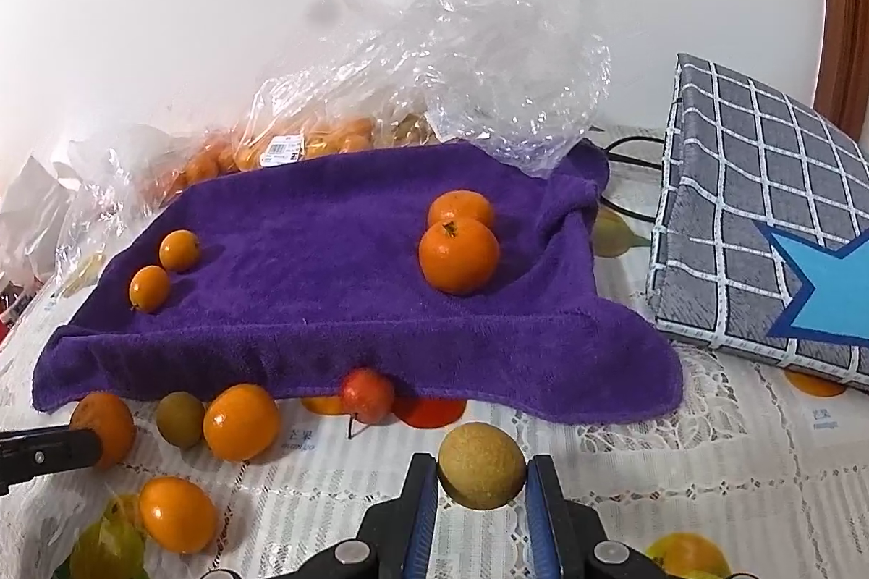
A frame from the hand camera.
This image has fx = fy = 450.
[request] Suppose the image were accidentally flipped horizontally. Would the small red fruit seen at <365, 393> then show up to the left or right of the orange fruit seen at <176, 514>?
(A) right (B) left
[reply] (B) left
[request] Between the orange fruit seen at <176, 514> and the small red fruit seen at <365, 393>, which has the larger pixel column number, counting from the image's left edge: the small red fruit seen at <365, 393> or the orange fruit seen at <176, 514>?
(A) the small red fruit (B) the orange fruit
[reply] (A) the small red fruit
